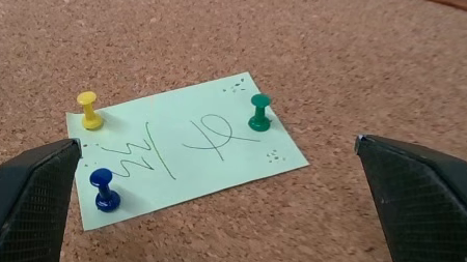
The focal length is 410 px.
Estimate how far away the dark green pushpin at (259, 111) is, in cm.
15.1
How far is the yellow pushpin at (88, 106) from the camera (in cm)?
14.7
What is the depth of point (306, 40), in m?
0.184
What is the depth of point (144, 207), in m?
0.125
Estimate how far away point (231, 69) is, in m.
0.171
